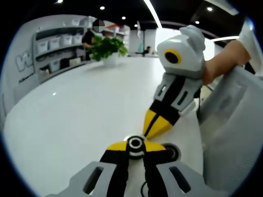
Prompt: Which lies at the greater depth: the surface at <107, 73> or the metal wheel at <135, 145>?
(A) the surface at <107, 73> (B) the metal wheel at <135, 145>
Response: (A)

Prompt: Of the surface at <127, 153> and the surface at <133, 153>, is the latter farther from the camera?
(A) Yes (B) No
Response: (A)

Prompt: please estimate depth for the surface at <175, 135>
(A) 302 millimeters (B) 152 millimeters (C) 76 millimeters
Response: (B)

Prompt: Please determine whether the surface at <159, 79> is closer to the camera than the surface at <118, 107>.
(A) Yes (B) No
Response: (B)

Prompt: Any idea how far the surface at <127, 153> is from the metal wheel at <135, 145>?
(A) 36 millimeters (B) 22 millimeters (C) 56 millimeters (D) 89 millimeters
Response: (A)

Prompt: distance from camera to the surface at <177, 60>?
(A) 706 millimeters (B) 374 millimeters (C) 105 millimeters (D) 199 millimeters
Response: (C)

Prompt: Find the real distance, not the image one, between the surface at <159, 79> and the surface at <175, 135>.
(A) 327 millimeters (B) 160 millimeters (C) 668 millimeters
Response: (A)

